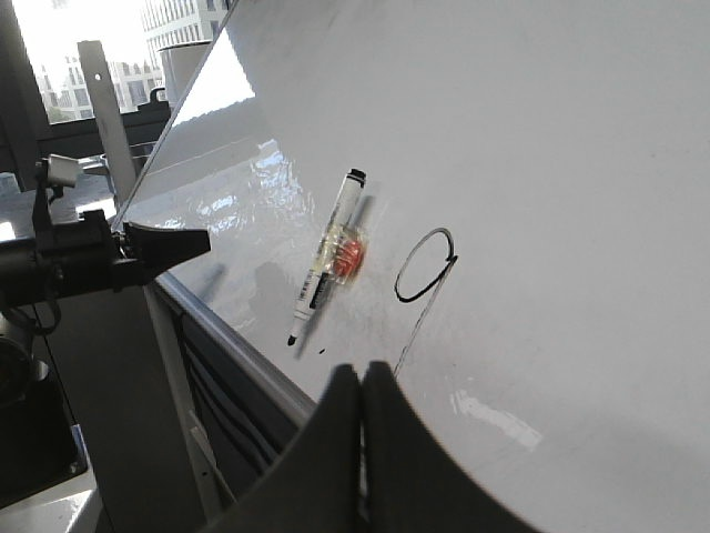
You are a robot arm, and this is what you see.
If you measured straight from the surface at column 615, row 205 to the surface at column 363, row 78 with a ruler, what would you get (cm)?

29.1cm

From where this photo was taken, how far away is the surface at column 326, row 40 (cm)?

57.8cm

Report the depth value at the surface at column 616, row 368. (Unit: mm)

237mm

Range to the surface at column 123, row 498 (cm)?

110.3cm

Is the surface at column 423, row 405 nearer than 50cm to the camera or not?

yes

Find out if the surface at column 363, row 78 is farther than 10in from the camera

yes

